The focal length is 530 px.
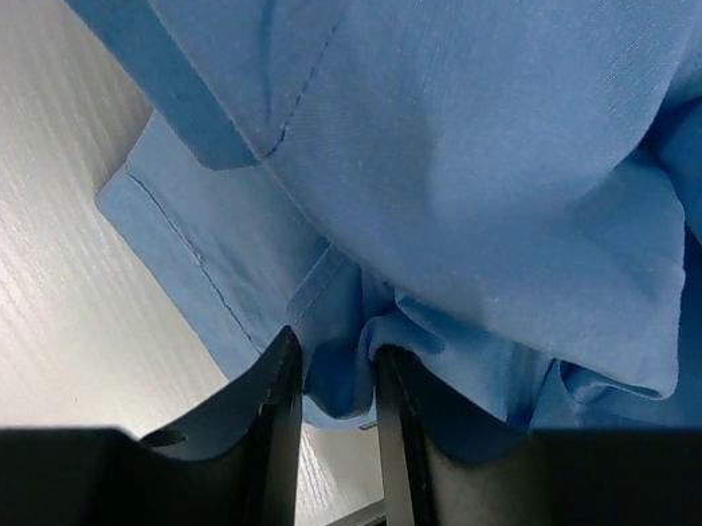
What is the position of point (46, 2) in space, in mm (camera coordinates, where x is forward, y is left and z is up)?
(159, 93, 80)

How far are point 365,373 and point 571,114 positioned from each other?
0.076 metres

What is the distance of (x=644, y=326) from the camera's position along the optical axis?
0.334ft

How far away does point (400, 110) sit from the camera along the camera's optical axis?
8.5cm

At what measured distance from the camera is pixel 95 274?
0.667 ft

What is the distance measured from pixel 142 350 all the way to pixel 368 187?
0.576 feet

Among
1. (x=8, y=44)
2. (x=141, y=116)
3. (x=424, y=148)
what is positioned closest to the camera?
(x=424, y=148)

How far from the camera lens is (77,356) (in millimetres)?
217

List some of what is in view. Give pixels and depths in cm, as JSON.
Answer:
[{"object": "light blue shirt", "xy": [487, 172], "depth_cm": 9.5}]

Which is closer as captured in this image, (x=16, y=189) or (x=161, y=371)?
(x=16, y=189)

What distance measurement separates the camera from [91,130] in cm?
17.9

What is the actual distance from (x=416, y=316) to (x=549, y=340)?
1.37 inches

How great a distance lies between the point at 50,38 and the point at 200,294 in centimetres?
10.4

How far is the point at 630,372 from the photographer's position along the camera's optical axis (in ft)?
0.340

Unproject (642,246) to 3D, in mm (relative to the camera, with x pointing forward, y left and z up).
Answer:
(110, -61, 3)

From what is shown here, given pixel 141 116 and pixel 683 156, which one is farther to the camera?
pixel 141 116

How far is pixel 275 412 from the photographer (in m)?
0.090

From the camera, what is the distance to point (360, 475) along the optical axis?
0.325 meters
